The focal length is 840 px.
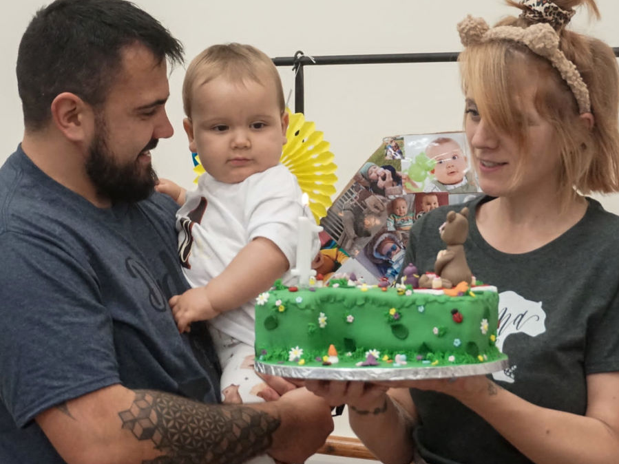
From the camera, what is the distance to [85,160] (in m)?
1.48

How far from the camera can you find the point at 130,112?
150cm

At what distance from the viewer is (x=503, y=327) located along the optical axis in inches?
54.7

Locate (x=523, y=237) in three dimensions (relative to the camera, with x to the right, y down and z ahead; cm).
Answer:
(38, 1, 147)

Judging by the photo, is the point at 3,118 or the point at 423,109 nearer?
the point at 423,109

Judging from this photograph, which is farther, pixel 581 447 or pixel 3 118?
pixel 3 118

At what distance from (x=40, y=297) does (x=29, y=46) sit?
49cm

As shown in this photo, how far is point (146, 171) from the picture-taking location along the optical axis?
5.16 ft

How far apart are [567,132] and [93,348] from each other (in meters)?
0.86

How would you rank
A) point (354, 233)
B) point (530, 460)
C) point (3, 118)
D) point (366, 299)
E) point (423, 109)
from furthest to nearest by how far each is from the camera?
point (3, 118)
point (423, 109)
point (354, 233)
point (530, 460)
point (366, 299)

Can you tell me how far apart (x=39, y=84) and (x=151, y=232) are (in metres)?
0.35

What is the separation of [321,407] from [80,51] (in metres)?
0.79

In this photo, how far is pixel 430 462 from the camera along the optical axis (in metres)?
1.48

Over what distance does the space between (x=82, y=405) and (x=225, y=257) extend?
467 millimetres

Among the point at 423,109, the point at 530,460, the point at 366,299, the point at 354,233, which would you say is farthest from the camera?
the point at 423,109

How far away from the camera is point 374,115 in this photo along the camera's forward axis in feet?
9.80

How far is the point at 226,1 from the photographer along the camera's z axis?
3.17 m

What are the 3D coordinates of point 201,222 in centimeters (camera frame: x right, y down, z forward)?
(-22, -2, 173)

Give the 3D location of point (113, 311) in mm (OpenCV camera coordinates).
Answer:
(-330, 134, 1416)

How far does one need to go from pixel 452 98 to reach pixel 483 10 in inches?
12.1

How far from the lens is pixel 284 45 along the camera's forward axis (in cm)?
307

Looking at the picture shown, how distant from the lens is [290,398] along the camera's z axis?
1.58 meters

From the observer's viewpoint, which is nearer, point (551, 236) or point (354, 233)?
point (551, 236)
